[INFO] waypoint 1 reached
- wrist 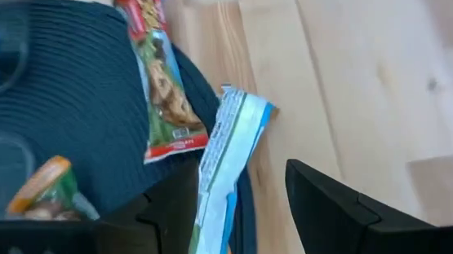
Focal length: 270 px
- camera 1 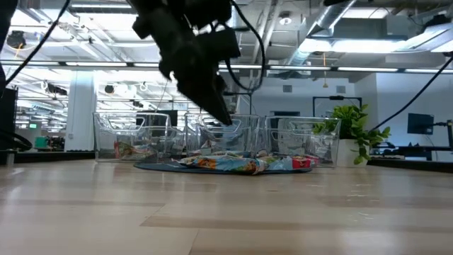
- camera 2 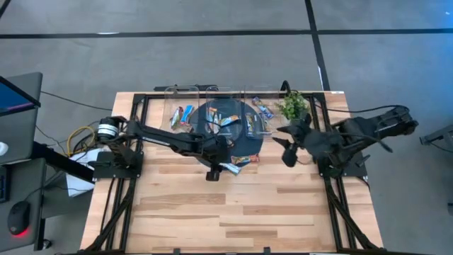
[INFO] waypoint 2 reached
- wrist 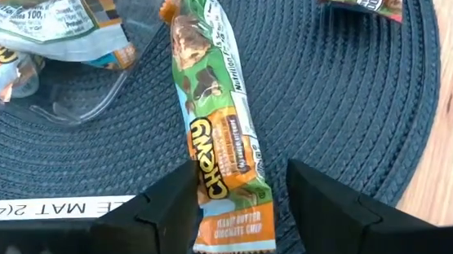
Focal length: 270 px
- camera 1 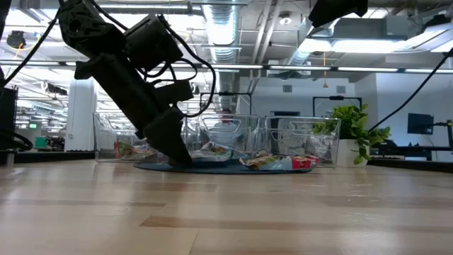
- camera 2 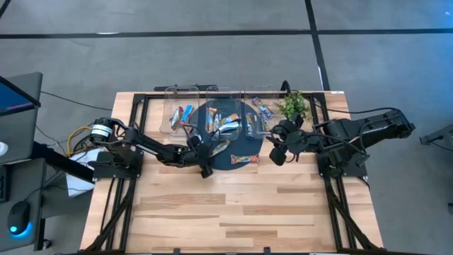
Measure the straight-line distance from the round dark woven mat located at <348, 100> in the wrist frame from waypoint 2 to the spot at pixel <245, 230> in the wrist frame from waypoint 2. 7.9 cm.
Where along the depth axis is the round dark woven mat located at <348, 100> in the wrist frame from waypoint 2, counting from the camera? 12.9 cm.
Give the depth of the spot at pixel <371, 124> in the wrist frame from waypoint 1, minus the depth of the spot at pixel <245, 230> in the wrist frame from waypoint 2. 8.1 cm.
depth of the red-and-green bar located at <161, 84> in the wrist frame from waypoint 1 16.9 cm.
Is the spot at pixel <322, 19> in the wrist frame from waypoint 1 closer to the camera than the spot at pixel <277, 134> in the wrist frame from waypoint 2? No.
